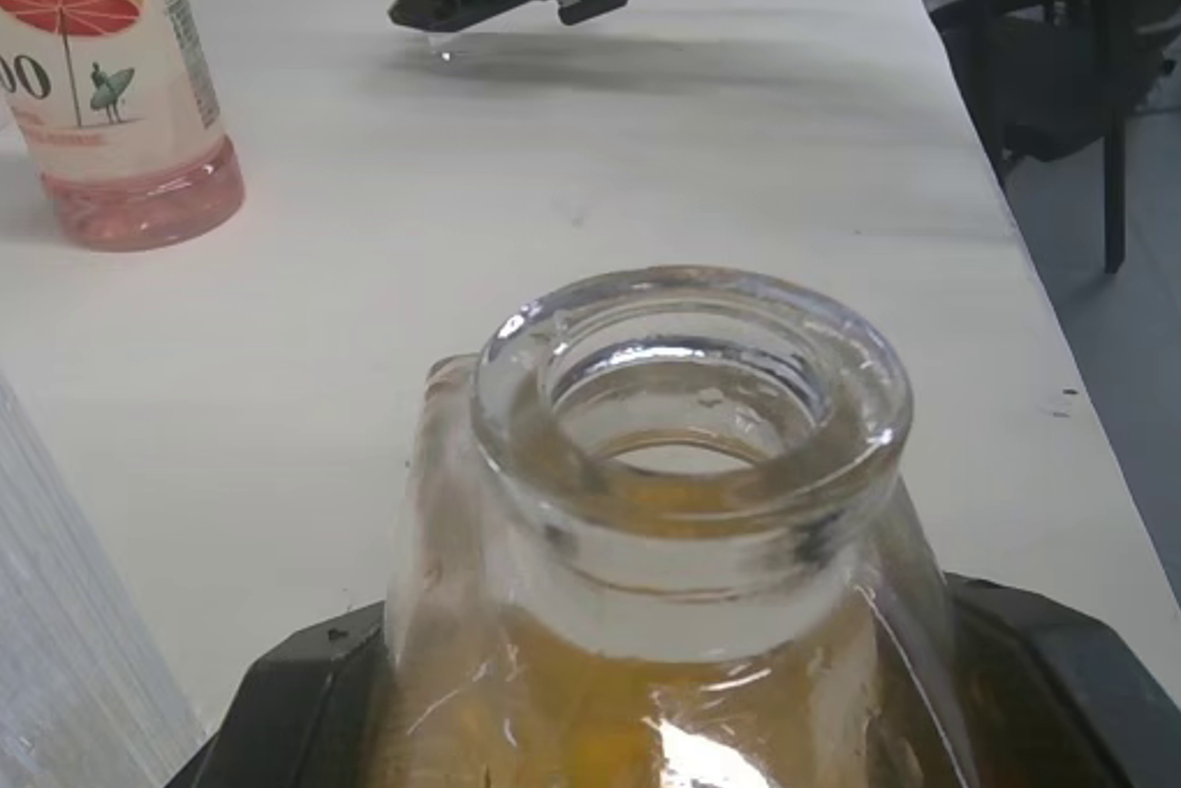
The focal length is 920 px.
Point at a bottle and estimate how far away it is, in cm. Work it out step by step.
Pixel: (96, 59)
Opposite edges: (18, 124), (204, 67)
Apparent size = √((204 − 18)² + (124 − 67)²) = 195 px
Physical size ≈ 5.7 cm
Distance = focal length × physical size ÷ apparent size = 920 × 5.7 ÷ 195 = 26.9 cm
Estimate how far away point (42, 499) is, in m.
0.109
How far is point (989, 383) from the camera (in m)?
0.228
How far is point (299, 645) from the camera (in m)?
0.085
